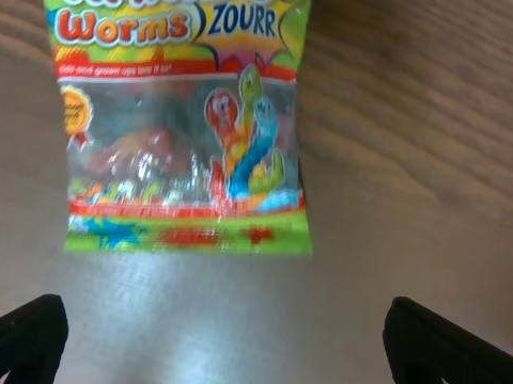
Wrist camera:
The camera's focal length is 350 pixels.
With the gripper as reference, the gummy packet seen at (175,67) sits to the left.
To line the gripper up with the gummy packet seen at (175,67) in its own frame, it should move 1 inch left and 2 inches up.
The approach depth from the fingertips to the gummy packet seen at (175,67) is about 4 inches.
